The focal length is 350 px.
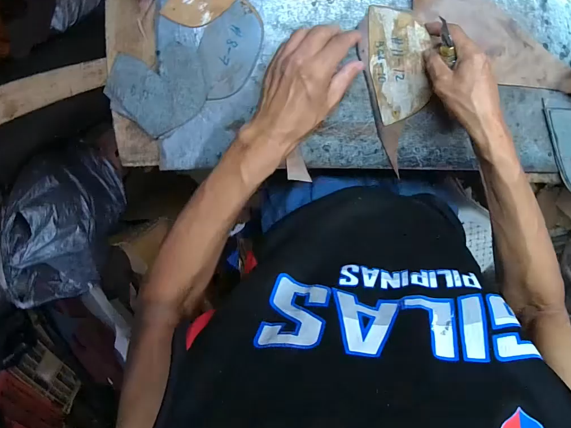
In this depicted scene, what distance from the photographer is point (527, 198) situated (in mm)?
301

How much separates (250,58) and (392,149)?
21.4 centimetres

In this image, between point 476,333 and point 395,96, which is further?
point 395,96

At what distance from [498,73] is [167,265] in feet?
1.488

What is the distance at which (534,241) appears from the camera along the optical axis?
0.302 m

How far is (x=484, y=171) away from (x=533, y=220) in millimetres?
78

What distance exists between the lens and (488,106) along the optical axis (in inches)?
11.44

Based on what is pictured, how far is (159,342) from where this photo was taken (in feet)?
0.958

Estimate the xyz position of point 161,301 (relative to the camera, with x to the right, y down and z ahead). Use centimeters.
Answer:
(-12.7, 8.9, 32.9)

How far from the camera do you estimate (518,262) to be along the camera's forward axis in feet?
1.035

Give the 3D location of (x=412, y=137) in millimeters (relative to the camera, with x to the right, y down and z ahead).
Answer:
(161, -97, 417)

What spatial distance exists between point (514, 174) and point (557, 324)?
0.552 feet

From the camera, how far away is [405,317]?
25.3 centimetres

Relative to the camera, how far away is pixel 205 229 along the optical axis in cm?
34.1

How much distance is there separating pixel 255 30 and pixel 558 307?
477mm

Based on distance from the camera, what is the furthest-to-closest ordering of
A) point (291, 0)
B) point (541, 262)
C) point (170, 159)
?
point (170, 159)
point (291, 0)
point (541, 262)

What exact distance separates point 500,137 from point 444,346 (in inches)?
8.43

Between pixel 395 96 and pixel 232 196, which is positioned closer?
pixel 232 196

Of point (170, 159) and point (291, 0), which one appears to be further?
point (170, 159)

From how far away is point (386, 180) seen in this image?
0.532 m

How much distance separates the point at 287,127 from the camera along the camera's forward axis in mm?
326

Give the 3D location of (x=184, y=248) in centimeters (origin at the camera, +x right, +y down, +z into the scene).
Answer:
(-10.2, 3.6, 33.9)

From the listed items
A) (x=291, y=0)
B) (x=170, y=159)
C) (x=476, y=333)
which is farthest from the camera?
(x=170, y=159)
